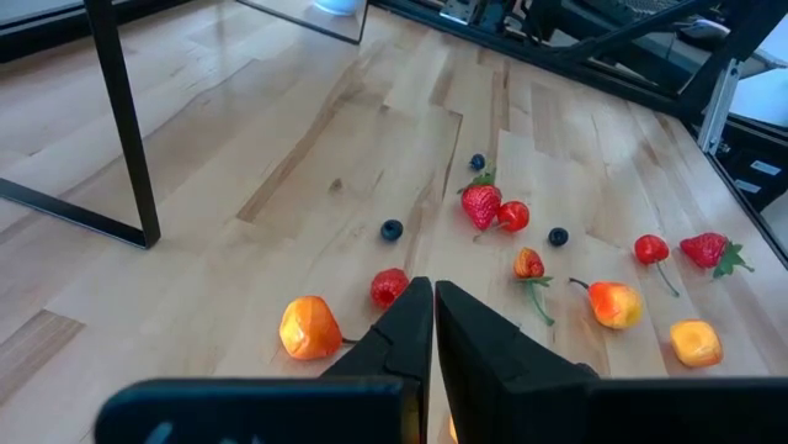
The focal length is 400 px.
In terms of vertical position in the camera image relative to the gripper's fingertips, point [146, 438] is further down.
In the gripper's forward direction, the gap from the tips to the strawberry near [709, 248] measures 0.240 meters.
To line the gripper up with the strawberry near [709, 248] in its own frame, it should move 0.277 meters to the right and 0.089 meters down.
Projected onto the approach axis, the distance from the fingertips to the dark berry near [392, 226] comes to 0.176 meters.
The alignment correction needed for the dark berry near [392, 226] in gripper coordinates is 0.015 meters to the left and 0.044 meters down.
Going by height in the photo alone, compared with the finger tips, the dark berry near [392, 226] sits higher.
